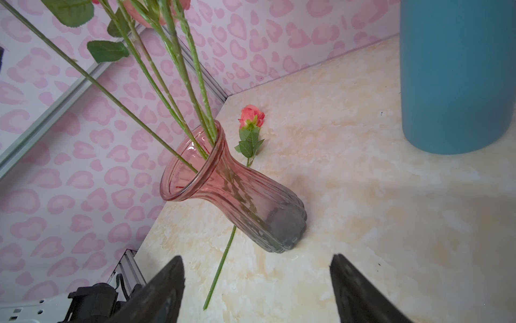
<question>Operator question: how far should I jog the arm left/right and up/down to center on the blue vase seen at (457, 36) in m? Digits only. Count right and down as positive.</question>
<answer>0.164, -0.107</answer>
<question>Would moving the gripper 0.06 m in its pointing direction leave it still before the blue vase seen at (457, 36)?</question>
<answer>yes</answer>
